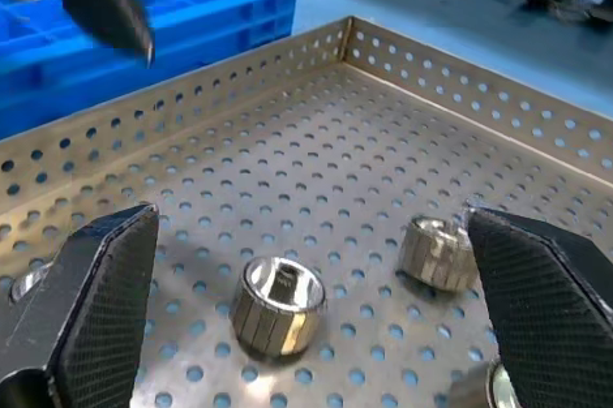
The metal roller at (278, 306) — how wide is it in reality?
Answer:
3.4 cm
